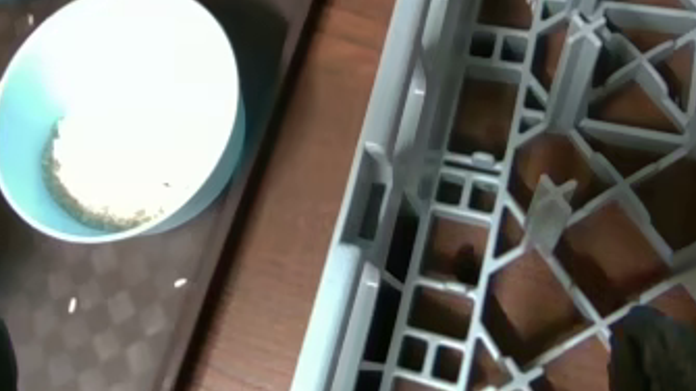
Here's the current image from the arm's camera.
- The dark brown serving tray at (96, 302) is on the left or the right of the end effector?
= left
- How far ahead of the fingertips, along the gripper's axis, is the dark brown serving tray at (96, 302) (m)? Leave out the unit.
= 0.180
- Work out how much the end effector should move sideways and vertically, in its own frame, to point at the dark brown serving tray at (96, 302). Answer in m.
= left 0.097; down 0.137
